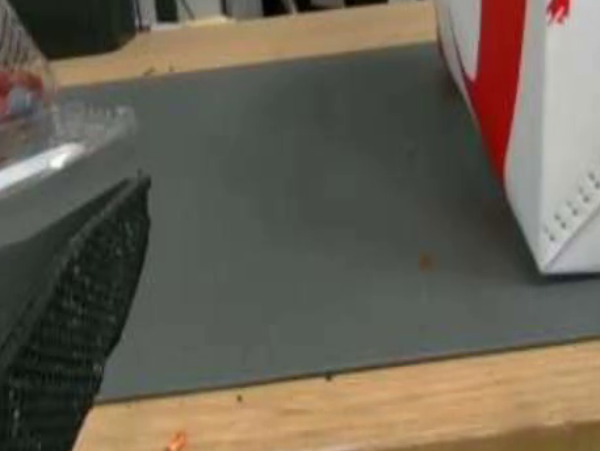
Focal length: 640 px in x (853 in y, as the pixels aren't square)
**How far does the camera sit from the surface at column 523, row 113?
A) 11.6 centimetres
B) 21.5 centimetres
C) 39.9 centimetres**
B)

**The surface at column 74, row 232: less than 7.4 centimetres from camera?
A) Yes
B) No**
B)

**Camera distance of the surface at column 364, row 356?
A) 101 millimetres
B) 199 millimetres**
B)

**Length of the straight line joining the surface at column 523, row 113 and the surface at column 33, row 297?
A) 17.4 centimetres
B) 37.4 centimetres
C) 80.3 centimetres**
A)

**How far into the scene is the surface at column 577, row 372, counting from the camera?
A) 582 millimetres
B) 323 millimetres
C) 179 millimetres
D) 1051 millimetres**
C)

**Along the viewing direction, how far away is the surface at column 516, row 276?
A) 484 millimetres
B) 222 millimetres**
B)

